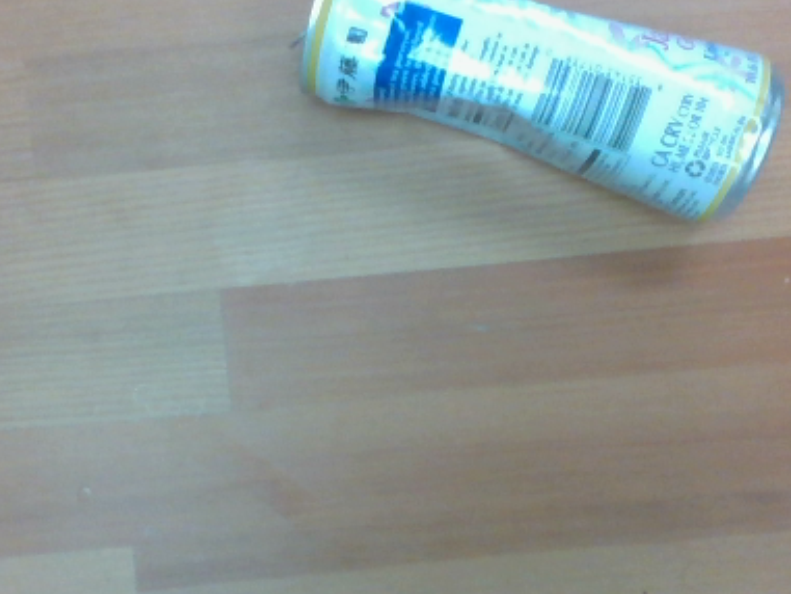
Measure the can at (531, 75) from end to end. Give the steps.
Physical span ≈ 14.7 cm
Opposite edges: (313, 6), (770, 152)
Span in the image = sqrt((770 - 313)^2 + (152 - 6)^2) = 480 px
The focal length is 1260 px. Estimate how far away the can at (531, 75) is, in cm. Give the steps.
Distance from the camera = focal length * physical span / span in the image = 1260 * 14.7 / 480 = 38.6 cm
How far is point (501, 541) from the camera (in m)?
0.435
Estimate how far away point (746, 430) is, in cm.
43.5
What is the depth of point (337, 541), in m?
0.436
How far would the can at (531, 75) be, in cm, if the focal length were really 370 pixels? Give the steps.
Distance from the camera = focal length * physical span / span in the image = 370 * 14.7 / 480 = 11.3 cm
